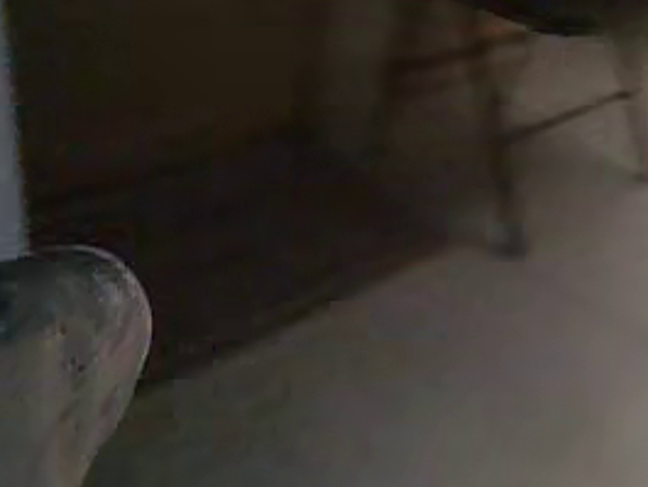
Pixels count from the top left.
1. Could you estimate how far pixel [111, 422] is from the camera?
4 inches.
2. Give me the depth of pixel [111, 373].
4 inches.
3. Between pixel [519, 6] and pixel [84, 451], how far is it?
7 inches.
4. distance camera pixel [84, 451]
4 inches.
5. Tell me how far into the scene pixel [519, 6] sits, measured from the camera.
9 inches.
